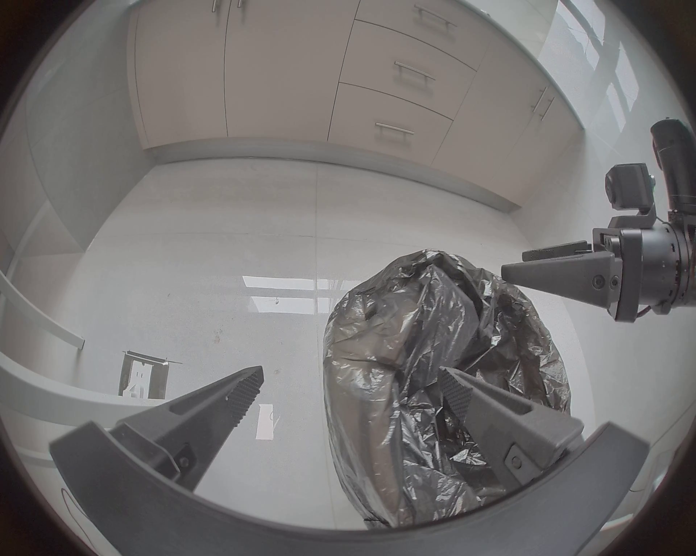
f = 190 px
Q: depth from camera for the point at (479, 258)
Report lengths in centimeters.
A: Looks like 61.1 centimeters.
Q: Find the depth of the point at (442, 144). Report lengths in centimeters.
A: Roughly 61.6 centimeters.
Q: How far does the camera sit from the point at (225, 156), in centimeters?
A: 61.0 centimeters, roughly.
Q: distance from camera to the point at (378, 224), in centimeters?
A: 56.2 centimeters, roughly.
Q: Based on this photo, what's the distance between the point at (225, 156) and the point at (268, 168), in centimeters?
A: Roughly 22.6 centimeters.
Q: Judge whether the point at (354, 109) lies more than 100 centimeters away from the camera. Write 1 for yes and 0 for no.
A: 0
